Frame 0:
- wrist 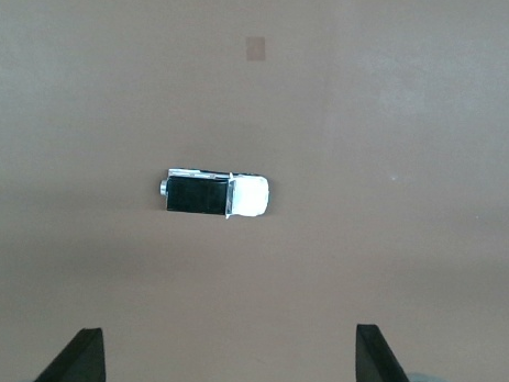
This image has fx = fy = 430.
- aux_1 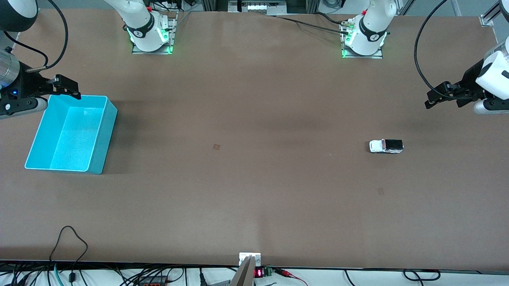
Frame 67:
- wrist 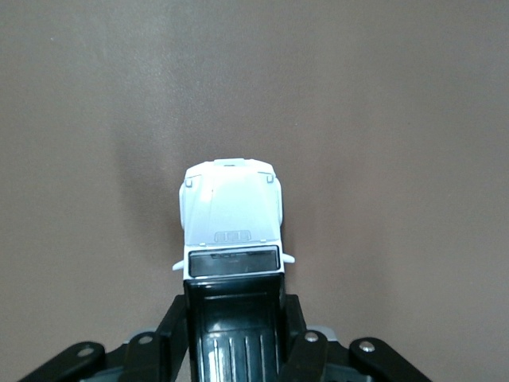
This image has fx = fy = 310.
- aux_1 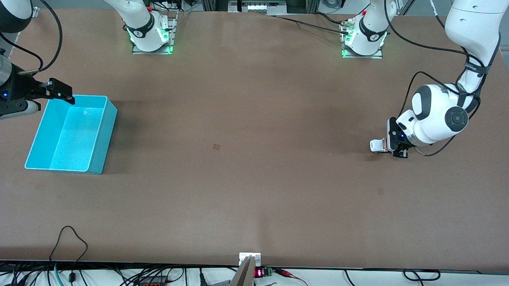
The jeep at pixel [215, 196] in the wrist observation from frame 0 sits 20.1 in from the camera.
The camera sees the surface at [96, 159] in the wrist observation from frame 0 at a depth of 21.4 in.
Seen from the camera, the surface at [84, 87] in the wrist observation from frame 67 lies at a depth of 6.6 in.
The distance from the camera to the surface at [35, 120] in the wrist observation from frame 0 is 21.0 in.
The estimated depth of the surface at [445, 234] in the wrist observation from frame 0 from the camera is 22.6 in.
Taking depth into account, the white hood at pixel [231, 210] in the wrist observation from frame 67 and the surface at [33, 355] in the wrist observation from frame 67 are 5.6 in apart.
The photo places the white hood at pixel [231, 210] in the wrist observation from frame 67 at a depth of 5.8 in.
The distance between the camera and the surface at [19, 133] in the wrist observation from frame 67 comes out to 6.5 in.
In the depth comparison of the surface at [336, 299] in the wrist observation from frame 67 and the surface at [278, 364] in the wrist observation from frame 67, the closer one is the surface at [278, 364] in the wrist observation from frame 67.
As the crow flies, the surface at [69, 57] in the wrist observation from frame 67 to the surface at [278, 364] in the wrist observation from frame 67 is 7.4 in.
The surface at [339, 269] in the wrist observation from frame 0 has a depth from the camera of 22.8 in.
